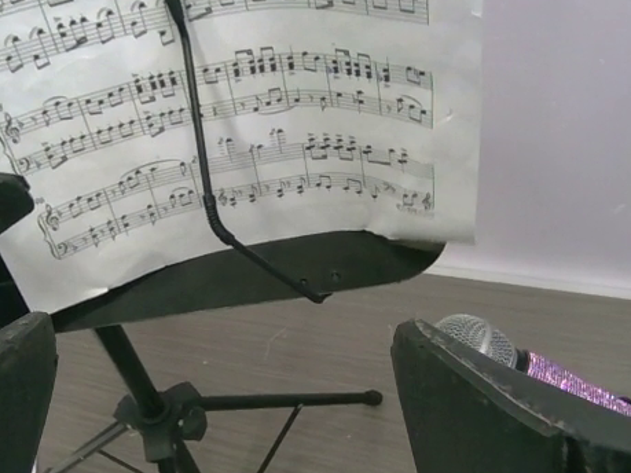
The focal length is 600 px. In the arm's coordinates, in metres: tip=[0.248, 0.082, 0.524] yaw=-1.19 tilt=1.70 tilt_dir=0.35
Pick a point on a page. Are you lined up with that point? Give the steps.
Page: at (333, 11)
Where the gripper would land, going straight down: below the image
Offset right in the image ≈ 0.044 m
Offset up in the image ≈ 0.102 m
Image right, in the arm's axes = (cos(yaw), sin(yaw)) = (cos(-1.19), sin(-1.19)) = (0.372, -0.928)
Image up, in the arm's axes = (-sin(yaw), cos(yaw)) = (0.928, 0.372)
Move = offset right × image right + offset up × image up = 0.044 × (0.372, -0.928) + 0.102 × (0.928, 0.372) = (0.111, -0.003) m
New position = tip + move = (0.248, 0.082) + (0.111, -0.003) = (0.359, 0.079) m
Distance to move = √(0.111² + (-0.003)²) = 0.111 m
Lined up (within 0.02 m)? 0.111 ≥ 0.02, so no
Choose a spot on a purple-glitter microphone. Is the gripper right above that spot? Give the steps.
Purple-glitter microphone: at (483, 330)
Where the gripper would land, going straight down: below the image
Offset right in the image ≈ 0.125 m
Offset up in the image ≈ 0.149 m
Image right, in the arm's axes = (cos(yaw), sin(yaw)) = (cos(-1.19), sin(-1.19)) = (0.372, -0.928)
Image up, in the arm's axes = (-sin(yaw), cos(yaw)) = (0.928, 0.372)
Move = offset right × image right + offset up × image up = 0.125 × (0.372, -0.928) + 0.149 × (0.928, 0.372) = (0.185, -0.061) m
New position = tip + move = (0.248, 0.082) + (0.185, -0.061) = (0.433, 0.021) m
Distance to move = √(0.185² + (-0.061)²) = 0.195 m
Lined up (within 0.02 m)? 0.195 ≥ 0.02, so no
